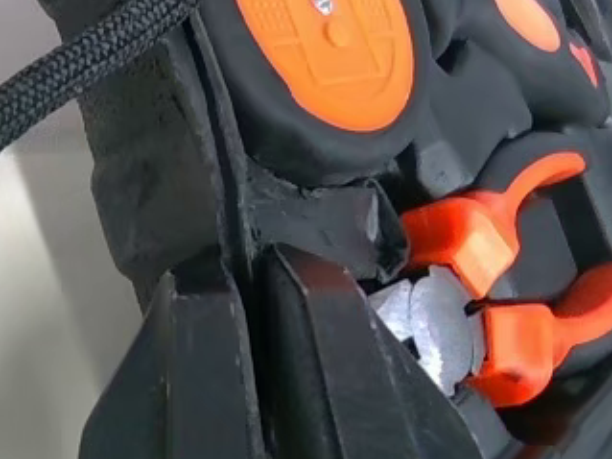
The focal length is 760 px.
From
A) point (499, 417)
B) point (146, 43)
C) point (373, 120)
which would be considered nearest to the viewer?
point (146, 43)

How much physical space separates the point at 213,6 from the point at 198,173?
0.026 m

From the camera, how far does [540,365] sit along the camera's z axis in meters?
0.151

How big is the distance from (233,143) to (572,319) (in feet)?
0.349

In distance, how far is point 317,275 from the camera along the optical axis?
0.090 metres

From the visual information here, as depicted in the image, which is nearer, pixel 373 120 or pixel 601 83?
pixel 373 120

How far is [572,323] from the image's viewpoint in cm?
17.4

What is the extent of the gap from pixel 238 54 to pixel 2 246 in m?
0.060

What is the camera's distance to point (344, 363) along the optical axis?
71 mm

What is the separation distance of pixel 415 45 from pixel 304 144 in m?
0.039

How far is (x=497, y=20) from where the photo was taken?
6.95 inches

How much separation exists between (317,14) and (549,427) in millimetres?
94

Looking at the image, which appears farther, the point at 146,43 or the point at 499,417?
the point at 499,417

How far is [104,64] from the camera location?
0.091m

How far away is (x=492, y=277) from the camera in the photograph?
0.489 ft

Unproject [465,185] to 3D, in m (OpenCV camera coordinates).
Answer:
(0.031, -0.009, 0.159)

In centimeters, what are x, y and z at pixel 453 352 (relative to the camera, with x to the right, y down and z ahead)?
(2.5, 2.2, 13.8)

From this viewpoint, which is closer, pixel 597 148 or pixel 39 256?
pixel 39 256

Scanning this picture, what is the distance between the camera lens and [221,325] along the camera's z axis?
0.243ft

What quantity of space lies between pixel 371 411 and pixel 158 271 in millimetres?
48

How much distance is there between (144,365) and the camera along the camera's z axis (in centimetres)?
7.1

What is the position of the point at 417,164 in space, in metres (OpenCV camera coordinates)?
(0.020, -0.012, 0.149)

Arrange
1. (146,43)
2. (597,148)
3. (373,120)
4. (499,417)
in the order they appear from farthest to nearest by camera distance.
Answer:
(597,148) → (499,417) → (373,120) → (146,43)
